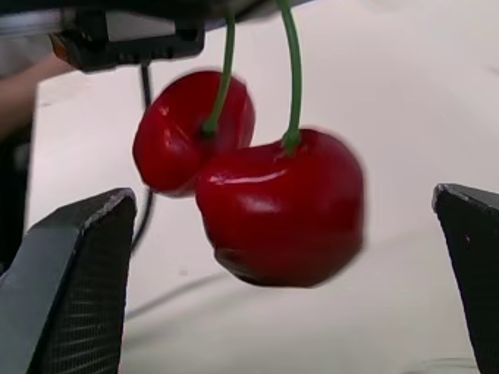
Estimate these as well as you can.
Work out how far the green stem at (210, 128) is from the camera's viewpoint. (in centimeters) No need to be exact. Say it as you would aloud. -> twelve centimetres
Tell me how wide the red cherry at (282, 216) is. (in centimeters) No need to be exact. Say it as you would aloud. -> three centimetres
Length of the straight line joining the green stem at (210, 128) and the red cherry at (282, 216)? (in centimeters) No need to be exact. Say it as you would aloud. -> four centimetres
